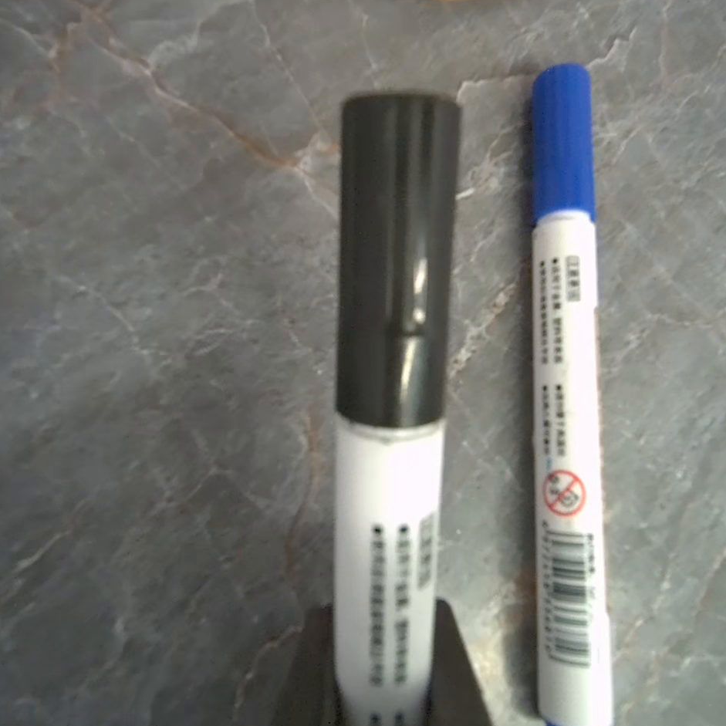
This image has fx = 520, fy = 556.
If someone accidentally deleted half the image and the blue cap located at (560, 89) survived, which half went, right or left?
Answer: Left.
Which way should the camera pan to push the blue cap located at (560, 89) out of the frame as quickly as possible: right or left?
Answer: Left.
